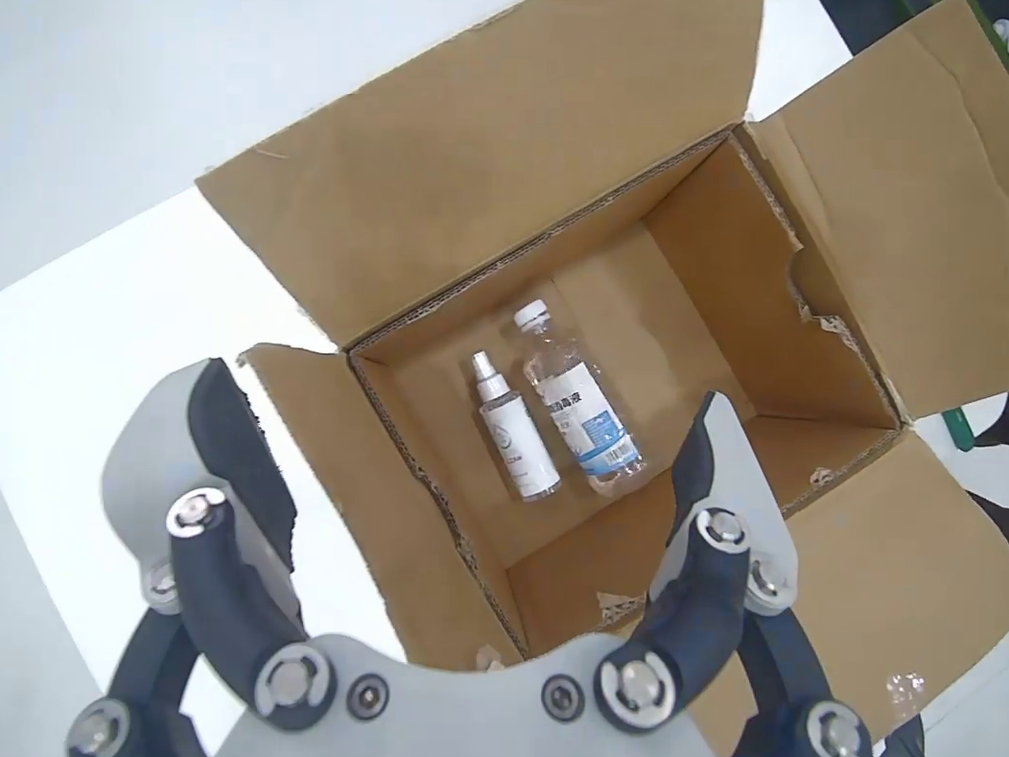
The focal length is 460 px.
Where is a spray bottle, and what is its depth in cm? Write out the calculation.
Pixel: (515, 428)
Edges: (474, 353), (544, 495)
Size in pixels = √((544 - 474)² + (495 - 353)²) = 158 px
Actual size ≈ 14.2 cm
Depth = focal length · actual size / size in pixels = 460 · 14.2 / 158 = 41.3 cm
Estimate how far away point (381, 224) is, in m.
0.232
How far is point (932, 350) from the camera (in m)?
0.269
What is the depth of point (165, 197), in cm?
102.3
